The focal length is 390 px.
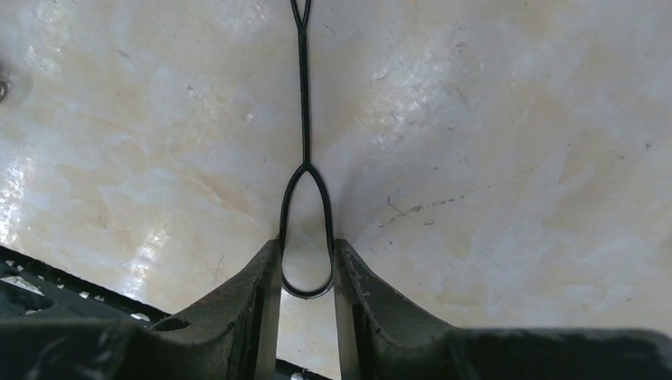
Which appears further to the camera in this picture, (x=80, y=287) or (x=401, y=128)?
(x=80, y=287)

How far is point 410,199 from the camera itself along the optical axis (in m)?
0.14

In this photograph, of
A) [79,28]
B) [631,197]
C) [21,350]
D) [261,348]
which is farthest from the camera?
[631,197]

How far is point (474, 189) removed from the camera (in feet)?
0.47

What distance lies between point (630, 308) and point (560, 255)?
4.8 cm

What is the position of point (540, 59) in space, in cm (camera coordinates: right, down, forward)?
(6.3, -4.0, 12.2)

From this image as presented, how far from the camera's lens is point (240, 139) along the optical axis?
0.13 m

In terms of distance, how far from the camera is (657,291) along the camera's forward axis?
0.553ft

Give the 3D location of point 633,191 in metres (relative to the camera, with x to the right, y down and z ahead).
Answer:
(0.108, 0.001, 0.145)

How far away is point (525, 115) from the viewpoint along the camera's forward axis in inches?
5.14

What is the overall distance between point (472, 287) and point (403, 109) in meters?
0.08

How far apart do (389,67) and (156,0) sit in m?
0.07

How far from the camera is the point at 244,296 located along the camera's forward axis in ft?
0.29

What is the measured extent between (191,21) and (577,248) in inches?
6.34

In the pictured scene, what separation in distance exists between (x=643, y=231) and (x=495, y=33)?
101 mm

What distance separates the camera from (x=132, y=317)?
6.35 inches

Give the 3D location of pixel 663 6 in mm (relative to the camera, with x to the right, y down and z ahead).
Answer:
(95, -53, 117)

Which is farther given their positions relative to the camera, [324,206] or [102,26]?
[324,206]

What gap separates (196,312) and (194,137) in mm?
68

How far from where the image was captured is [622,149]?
0.452 feet

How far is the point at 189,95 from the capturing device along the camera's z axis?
0.401ft

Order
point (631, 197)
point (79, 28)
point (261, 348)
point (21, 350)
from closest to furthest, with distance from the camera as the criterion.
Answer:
point (21, 350)
point (261, 348)
point (79, 28)
point (631, 197)
